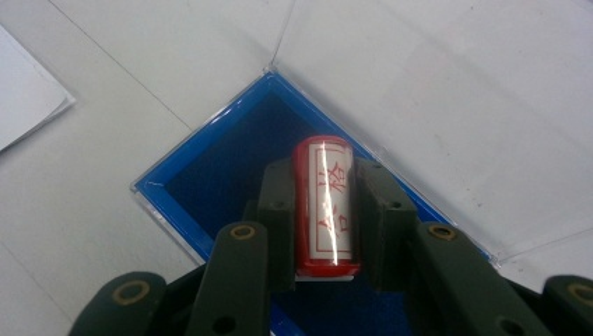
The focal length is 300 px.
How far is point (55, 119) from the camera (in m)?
0.15
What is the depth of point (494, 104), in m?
0.17
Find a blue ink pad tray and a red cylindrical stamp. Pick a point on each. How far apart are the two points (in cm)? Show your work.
Blue ink pad tray: pixel (196, 189), depth: about 12.9 cm
Red cylindrical stamp: pixel (322, 156), depth: about 9.9 cm
Offset across the image: about 5.2 cm
Depth offset = 12.9 - 9.9 = 3.0 cm
Straight-line distance = sqrt(offset across the image^2 + depth offset^2) = sqrt(5.2^2 + 3.0^2) = 6.0 cm
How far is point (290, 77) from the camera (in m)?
0.17
